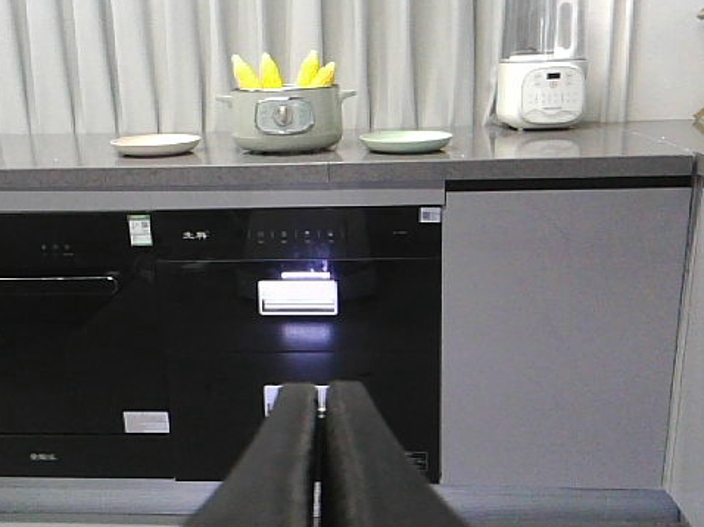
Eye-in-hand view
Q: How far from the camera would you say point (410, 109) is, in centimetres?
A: roughly 199.4 centimetres
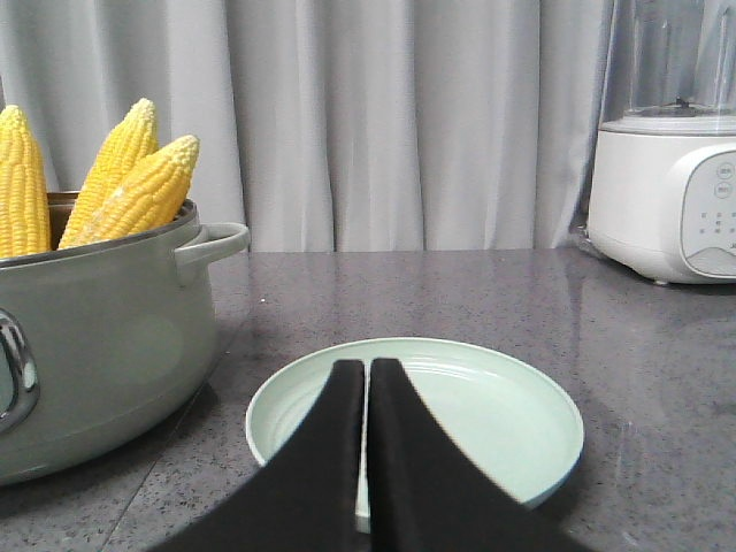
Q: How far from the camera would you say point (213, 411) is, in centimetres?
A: roughly 40.5 centimetres
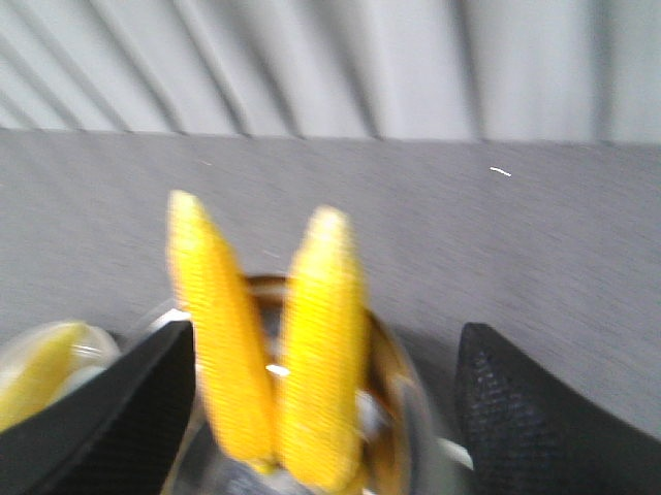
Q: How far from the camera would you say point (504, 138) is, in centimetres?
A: roughly 58.2 centimetres
